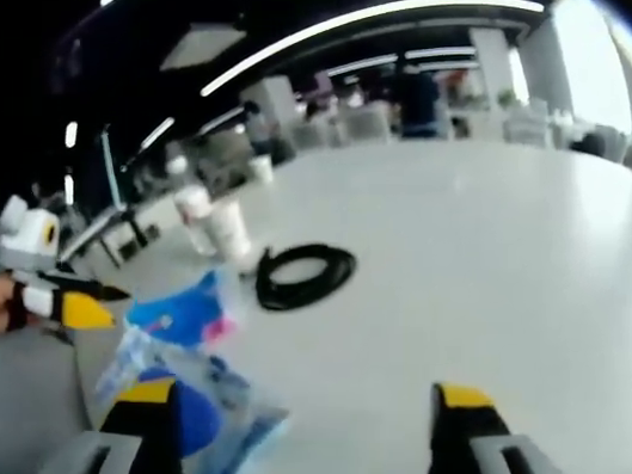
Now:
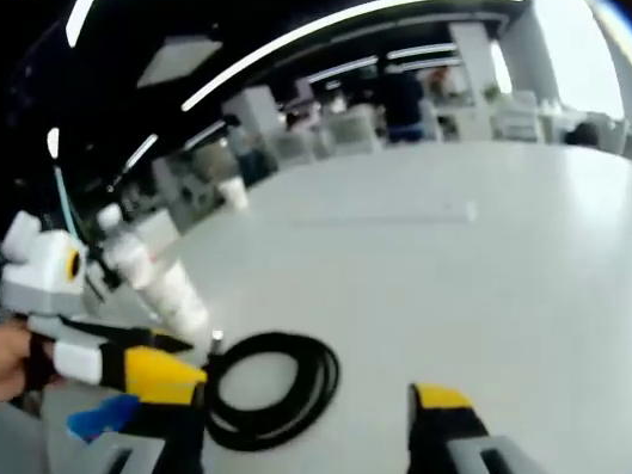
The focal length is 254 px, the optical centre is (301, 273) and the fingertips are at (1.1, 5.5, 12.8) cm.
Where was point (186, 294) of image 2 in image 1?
[240, 230]
